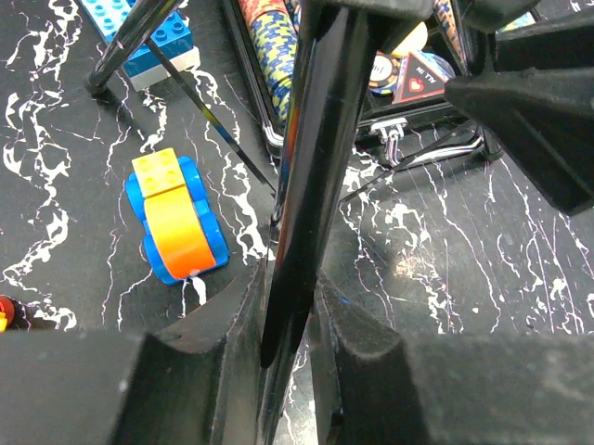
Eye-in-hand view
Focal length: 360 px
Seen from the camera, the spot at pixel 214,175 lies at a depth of 0.315 m.
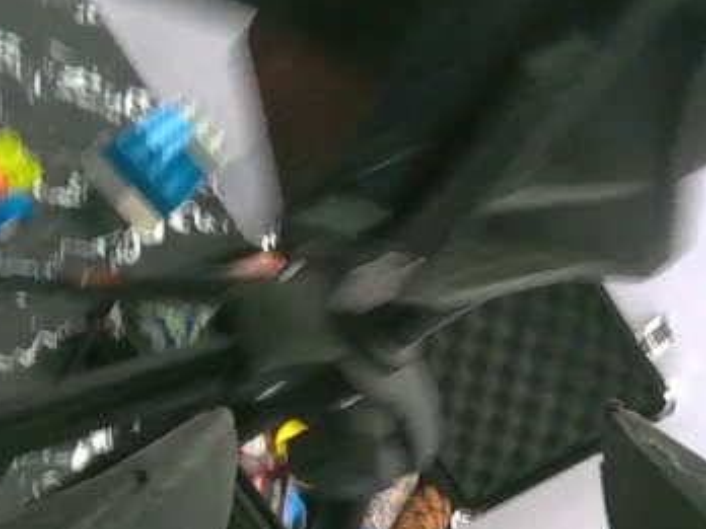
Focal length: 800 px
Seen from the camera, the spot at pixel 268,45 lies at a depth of 0.127 m.
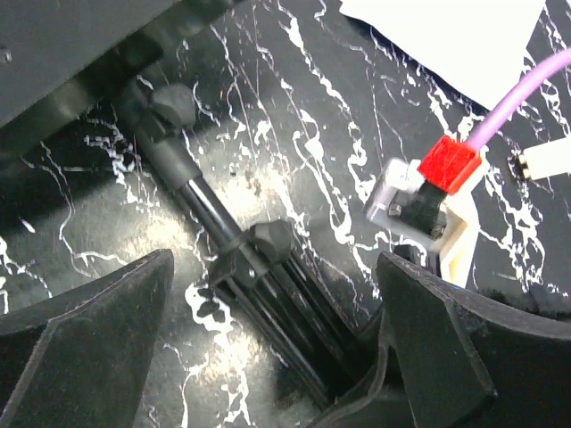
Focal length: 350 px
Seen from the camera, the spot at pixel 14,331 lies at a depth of 0.064 m.
